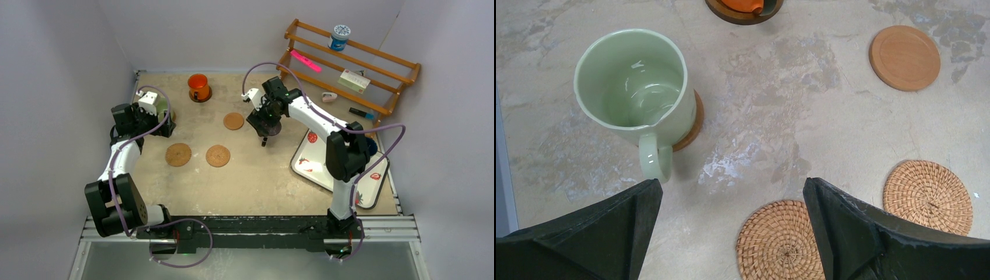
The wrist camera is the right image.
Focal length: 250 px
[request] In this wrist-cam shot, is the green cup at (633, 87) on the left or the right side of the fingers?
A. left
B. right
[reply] A
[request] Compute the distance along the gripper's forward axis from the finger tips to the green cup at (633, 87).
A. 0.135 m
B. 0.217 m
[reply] A
